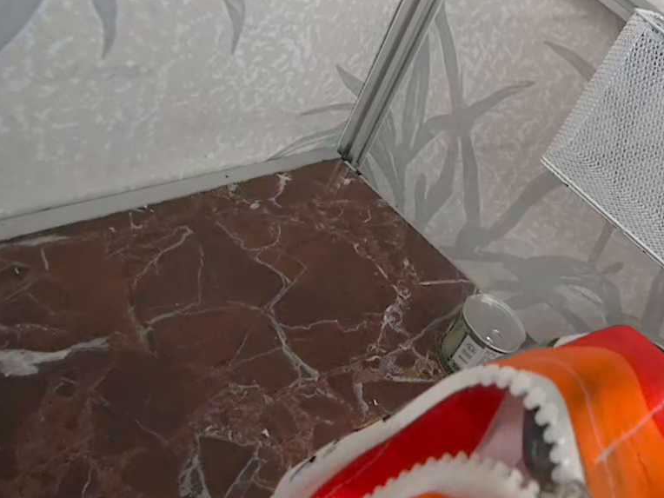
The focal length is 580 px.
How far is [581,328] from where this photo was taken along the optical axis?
2.417 ft

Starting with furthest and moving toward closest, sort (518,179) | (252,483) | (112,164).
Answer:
(518,179) → (112,164) → (252,483)

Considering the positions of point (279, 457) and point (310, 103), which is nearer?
point (279, 457)

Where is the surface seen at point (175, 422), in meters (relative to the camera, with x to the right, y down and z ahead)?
(-0.103, 0.116, 0.485)

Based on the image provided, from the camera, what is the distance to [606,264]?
2.269 feet

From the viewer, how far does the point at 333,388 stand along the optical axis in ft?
1.809

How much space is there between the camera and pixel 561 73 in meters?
0.667

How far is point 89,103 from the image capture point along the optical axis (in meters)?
0.575

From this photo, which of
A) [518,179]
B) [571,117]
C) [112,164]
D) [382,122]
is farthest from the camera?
[382,122]

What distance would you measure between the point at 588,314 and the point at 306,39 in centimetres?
47.3

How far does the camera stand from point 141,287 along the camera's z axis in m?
0.564

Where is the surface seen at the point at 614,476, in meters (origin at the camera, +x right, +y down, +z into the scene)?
(0.051, 0.040, 0.099)

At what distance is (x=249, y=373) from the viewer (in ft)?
1.758

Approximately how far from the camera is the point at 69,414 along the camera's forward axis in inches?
18.46

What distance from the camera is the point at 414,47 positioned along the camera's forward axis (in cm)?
78.3

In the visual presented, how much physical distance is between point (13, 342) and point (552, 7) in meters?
0.590

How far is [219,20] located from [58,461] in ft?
1.200

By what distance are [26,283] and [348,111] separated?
44.1cm

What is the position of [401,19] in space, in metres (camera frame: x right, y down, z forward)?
(0.091, -0.281, 0.765)

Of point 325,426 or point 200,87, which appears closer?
point 325,426

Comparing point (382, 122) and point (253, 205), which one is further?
point (382, 122)

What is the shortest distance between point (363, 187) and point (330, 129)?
98mm

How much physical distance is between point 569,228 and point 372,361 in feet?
1.035
